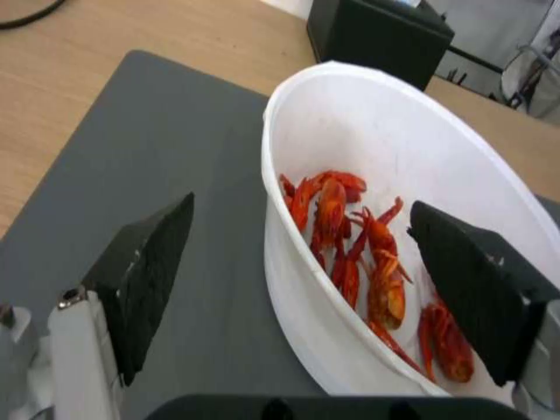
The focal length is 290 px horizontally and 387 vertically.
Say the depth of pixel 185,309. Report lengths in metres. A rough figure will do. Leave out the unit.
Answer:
0.20
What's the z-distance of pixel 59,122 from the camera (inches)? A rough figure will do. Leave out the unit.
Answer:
10
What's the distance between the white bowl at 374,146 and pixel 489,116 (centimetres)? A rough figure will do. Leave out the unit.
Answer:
44
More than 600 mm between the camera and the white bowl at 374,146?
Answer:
no
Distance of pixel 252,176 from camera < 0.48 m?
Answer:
yes
